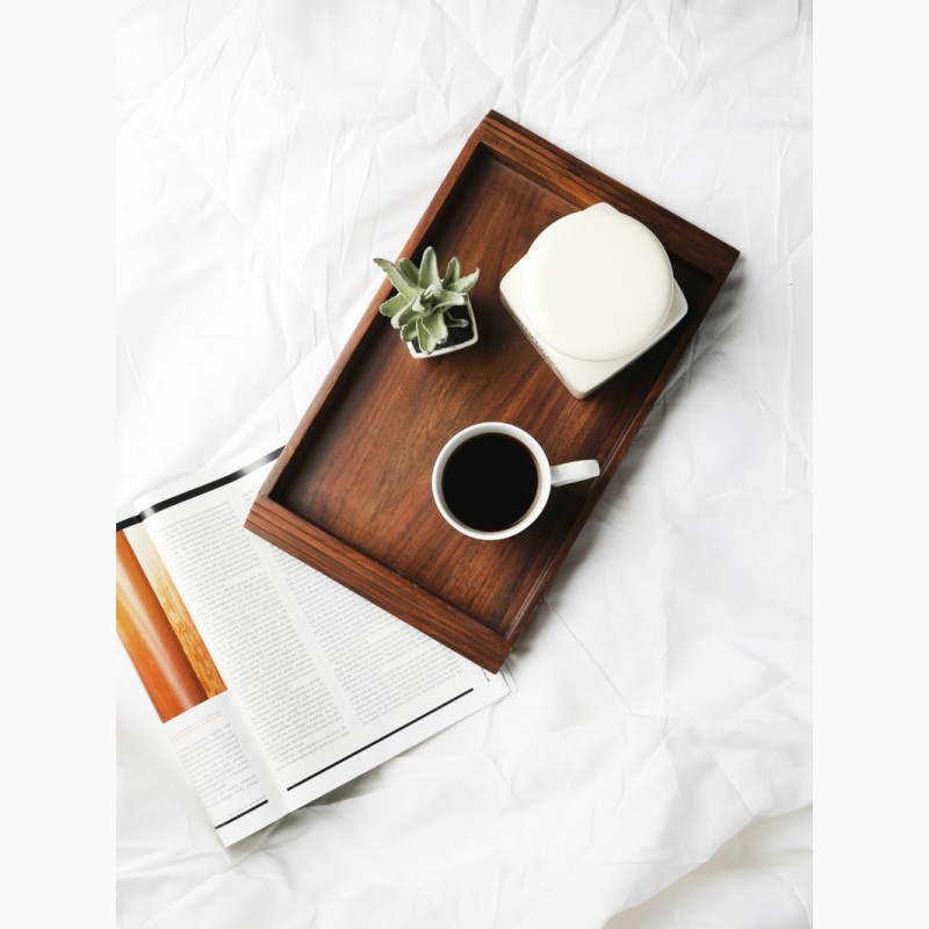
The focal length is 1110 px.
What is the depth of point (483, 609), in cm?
84.7
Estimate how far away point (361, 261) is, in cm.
91.3
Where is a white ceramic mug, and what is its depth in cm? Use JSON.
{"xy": [542, 475], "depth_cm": 79.6}
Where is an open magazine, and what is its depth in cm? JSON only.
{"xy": [269, 659], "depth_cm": 89.6}
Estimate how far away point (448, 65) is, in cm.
91.1
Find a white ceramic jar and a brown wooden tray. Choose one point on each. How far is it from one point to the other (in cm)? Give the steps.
White ceramic jar: at (593, 294), depth ≈ 76.2 cm
Brown wooden tray: at (432, 400), depth ≈ 85.1 cm
Gap in the image plane ≈ 13.2 cm
Depth gap = 85.1 - 76.2 = 8.9 cm
Straight-line distance = √(gap in the image plane² + depth gap²) = √(13.2² + 8.9²) = 15.9 cm
